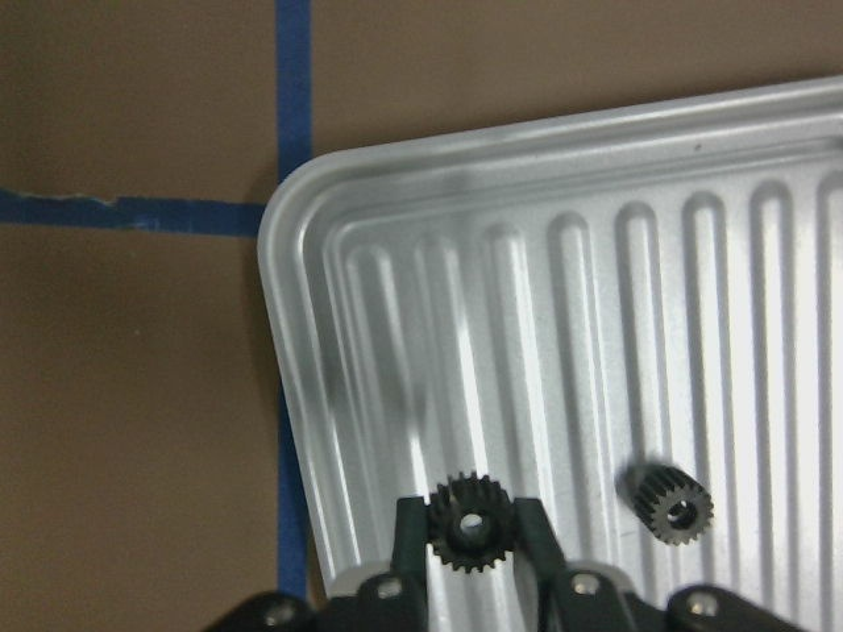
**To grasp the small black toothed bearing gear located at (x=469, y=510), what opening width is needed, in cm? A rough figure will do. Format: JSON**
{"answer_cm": 2}

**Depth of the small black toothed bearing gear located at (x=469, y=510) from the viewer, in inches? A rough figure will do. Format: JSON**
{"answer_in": 6}

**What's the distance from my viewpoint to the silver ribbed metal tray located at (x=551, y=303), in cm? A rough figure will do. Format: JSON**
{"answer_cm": 19}

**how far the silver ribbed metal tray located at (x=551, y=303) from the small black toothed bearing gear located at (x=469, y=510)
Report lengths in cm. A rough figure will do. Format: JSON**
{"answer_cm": 7}

